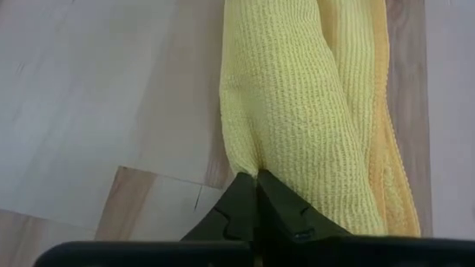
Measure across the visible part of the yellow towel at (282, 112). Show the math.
Real size ≈ 6.6 cm
Opposite edges: (222, 121), (384, 97)
Size in pixels = √((384 − 222)² + (121 − 97)²) = 164 px
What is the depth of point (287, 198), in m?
0.081
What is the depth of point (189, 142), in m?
0.107
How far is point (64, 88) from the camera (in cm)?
11.0
